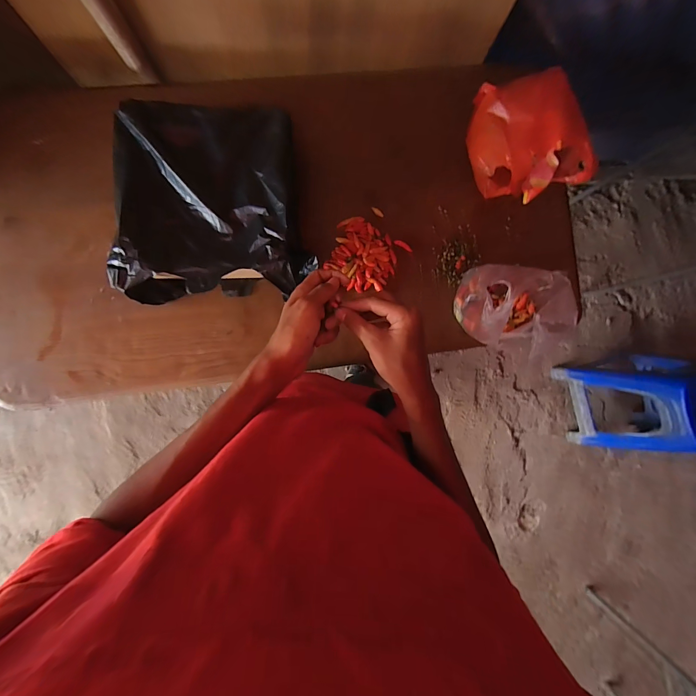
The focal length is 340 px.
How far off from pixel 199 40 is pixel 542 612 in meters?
2.261

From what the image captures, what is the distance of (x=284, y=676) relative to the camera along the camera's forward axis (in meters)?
0.136

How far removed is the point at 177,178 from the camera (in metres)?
0.561

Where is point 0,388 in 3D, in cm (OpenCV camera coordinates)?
(-65.4, 7.6, 63.1)

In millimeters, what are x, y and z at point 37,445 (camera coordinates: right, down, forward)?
(-1179, 369, 1272)

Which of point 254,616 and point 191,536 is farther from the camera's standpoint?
point 191,536

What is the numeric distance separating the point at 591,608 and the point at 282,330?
1.956 metres

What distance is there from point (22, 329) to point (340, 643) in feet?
2.652

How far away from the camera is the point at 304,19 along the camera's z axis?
27.20 inches

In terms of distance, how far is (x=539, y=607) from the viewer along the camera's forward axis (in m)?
1.459

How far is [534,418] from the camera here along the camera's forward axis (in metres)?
1.483

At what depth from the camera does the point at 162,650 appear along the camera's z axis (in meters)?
0.138

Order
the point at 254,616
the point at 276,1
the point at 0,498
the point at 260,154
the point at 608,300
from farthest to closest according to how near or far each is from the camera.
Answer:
the point at 608,300 → the point at 0,498 → the point at 276,1 → the point at 260,154 → the point at 254,616

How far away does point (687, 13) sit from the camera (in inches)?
41.82

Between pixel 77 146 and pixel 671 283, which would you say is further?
pixel 671 283

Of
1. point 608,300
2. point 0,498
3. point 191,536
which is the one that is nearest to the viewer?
point 191,536

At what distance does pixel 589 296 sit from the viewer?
4.878 ft

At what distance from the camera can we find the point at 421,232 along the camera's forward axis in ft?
2.319

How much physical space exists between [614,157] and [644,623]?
79.44 inches

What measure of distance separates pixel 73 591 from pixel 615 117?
204.4 cm

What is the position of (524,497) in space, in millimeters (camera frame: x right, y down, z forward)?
(775, 656, 1472)

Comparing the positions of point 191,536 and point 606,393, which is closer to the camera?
point 191,536

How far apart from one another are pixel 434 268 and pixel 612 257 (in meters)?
1.348
